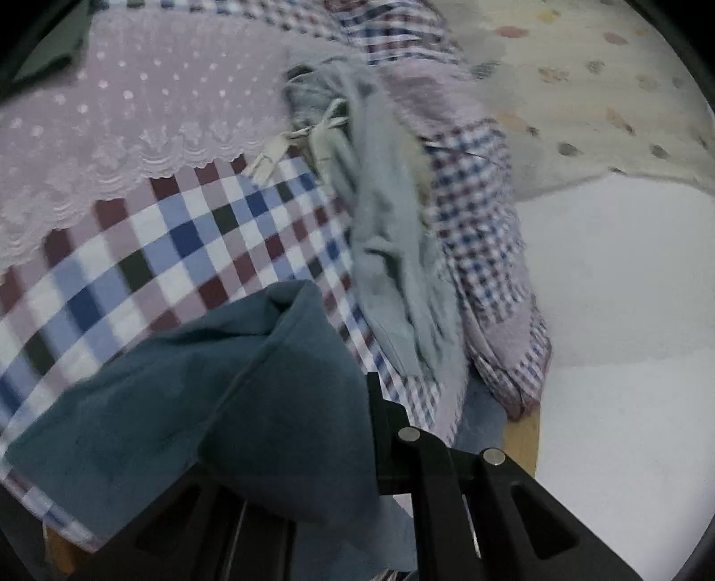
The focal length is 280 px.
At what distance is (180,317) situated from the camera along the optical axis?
174mm

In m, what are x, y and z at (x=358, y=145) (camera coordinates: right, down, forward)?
(0.009, -0.233, 0.338)

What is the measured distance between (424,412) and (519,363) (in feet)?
1.917

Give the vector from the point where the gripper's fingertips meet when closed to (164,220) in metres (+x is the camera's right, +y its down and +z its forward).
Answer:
(-0.139, -0.102, 0.030)

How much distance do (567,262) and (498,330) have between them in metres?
0.612

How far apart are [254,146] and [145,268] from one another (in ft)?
0.601

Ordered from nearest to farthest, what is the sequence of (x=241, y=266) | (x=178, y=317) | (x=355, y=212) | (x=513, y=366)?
(x=178, y=317) → (x=241, y=266) → (x=355, y=212) → (x=513, y=366)

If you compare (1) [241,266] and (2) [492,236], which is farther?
(2) [492,236]

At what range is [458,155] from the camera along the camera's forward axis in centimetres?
58.6

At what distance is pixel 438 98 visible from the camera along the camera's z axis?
19.70 inches

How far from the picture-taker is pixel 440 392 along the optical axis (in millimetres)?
729

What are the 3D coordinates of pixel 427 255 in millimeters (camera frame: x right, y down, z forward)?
(151, -111, 528)

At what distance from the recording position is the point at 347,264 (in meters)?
0.385

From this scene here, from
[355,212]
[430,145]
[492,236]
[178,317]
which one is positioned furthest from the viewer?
[492,236]

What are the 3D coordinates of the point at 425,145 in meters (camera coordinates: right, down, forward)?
(0.188, -0.425, 0.594)

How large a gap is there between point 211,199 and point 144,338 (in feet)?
0.421

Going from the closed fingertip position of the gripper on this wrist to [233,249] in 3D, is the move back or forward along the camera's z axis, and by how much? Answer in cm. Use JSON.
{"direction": "forward", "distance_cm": 9.3}

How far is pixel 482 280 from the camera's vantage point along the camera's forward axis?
0.778m

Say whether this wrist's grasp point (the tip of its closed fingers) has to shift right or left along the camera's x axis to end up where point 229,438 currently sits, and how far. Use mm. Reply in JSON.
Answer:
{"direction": "left", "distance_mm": 37}

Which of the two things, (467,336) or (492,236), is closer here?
(492,236)

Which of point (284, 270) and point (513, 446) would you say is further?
point (513, 446)

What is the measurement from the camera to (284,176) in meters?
0.287

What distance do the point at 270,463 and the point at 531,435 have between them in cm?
148.7

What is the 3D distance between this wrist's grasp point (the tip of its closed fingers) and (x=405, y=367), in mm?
369

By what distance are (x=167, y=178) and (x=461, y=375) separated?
41.41 inches

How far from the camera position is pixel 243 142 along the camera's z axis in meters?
0.234

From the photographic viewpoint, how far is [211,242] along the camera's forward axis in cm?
20.0
